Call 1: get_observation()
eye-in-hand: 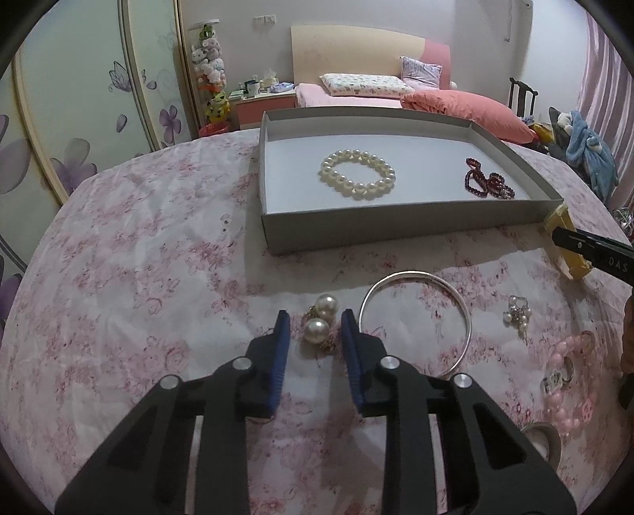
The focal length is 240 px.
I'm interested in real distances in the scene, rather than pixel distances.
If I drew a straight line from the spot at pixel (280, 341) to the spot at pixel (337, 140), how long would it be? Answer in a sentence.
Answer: The spot at pixel (337, 140) lies at a distance from the spot at pixel (280, 341) of about 25.0 cm.
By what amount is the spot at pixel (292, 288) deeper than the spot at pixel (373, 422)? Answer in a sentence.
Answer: Relative to the camera, the spot at pixel (292, 288) is deeper than the spot at pixel (373, 422) by 4.9 cm.
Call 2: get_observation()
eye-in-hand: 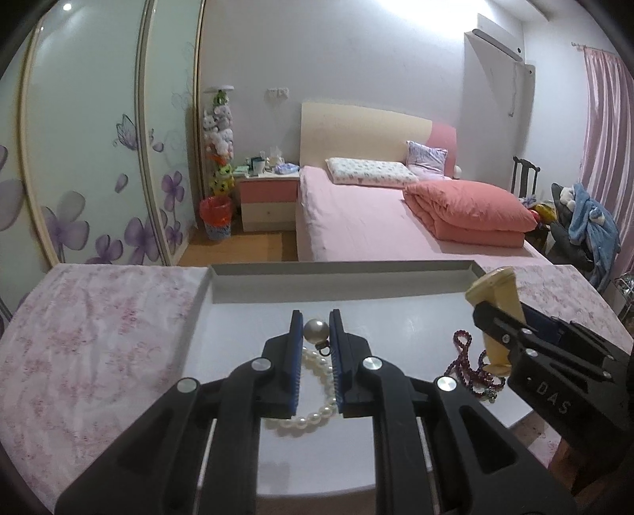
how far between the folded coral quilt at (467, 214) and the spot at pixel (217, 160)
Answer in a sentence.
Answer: Measured point to point, the folded coral quilt at (467, 214) and the spot at pixel (217, 160) are 175.1 cm apart.
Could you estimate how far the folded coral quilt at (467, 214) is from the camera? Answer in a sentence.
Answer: The z-distance from the camera to the folded coral quilt at (467, 214) is 95.3 cm.
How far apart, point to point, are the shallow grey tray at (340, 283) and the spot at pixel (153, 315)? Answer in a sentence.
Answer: The actual distance between the shallow grey tray at (340, 283) and the spot at pixel (153, 315) is close to 20.7 cm.
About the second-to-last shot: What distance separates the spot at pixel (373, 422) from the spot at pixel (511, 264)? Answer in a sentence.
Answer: The spot at pixel (373, 422) and the spot at pixel (511, 264) are 16.1 cm apart.
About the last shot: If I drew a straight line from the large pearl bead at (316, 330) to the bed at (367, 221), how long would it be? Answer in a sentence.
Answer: Measured point to point, the large pearl bead at (316, 330) and the bed at (367, 221) are 109.2 cm apart.
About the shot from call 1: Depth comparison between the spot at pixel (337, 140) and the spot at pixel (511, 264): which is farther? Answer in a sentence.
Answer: Checking the spot at pixel (337, 140) against the spot at pixel (511, 264), the farther from the camera turns out to be the spot at pixel (337, 140).
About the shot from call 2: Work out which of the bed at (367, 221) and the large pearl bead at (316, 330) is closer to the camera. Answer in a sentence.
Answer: From the camera's viewpoint, the closer of the bed at (367, 221) and the large pearl bead at (316, 330) is the large pearl bead.
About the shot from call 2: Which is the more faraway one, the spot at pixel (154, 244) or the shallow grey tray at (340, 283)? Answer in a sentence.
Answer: Seen from the camera, of the spot at pixel (154, 244) and the shallow grey tray at (340, 283) the further one is the spot at pixel (154, 244).
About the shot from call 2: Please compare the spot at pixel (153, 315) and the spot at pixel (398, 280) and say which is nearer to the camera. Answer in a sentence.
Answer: Of the spot at pixel (153, 315) and the spot at pixel (398, 280), the camera is closer to the spot at pixel (153, 315).
